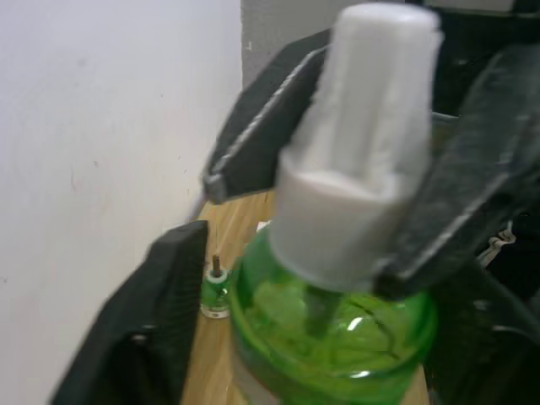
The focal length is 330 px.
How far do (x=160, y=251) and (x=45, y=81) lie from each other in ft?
0.672

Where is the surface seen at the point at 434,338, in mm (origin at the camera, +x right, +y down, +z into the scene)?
(36, 29, 71)

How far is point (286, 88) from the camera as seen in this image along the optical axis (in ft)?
0.213

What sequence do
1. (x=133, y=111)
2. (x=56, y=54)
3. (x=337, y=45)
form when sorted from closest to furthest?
(x=337, y=45) → (x=56, y=54) → (x=133, y=111)

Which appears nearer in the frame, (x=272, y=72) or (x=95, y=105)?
(x=272, y=72)

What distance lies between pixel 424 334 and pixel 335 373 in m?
0.021

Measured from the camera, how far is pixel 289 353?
2.90 inches

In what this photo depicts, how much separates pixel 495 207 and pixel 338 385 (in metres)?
0.048

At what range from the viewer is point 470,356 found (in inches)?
2.51

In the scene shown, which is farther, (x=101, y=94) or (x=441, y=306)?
(x=101, y=94)

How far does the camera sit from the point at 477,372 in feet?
0.205

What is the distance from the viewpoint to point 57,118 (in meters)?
0.232

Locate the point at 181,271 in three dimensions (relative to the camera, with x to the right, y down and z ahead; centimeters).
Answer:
(-1.9, 1.5, 7.2)

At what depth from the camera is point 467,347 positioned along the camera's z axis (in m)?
0.065

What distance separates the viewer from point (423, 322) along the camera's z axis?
0.072 metres

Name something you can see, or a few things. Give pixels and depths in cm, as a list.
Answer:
- green liquid bottle (337, 330): 7.4 cm

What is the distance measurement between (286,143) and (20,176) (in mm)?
213

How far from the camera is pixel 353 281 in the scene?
0.068 metres
